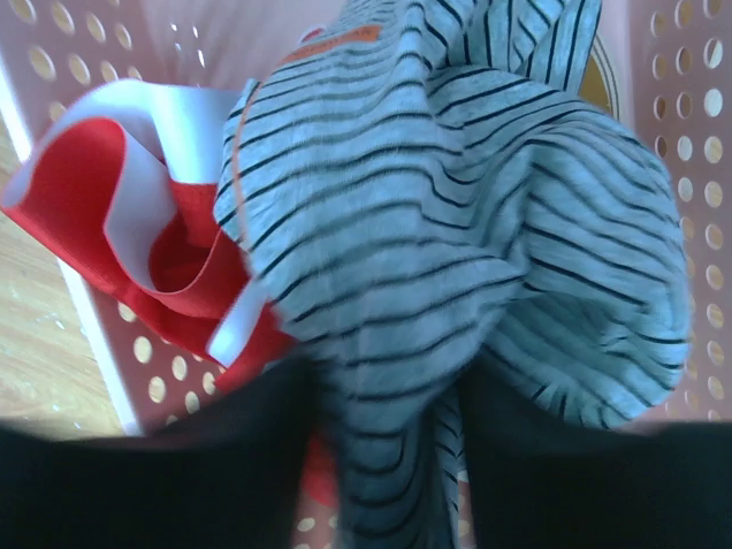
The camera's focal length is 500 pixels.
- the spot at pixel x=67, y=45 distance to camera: 15.6 centimetres
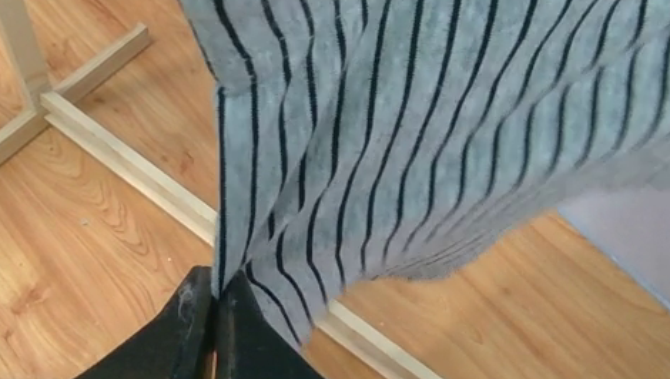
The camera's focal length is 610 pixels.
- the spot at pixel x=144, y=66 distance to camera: 60.6 centimetres
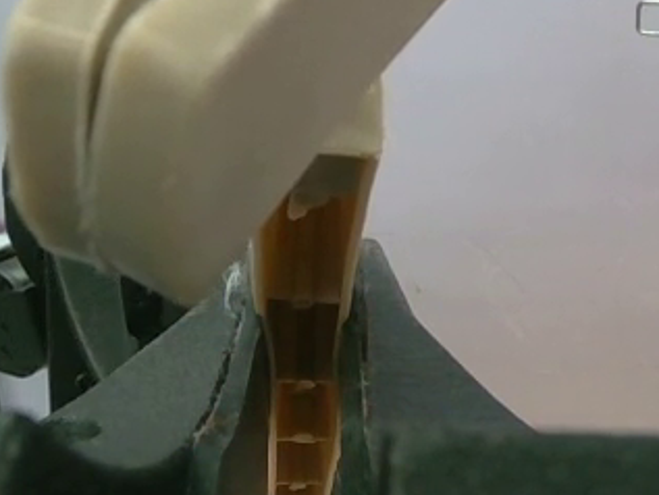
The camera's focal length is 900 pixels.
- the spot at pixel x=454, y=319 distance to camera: 78.8 centimetres
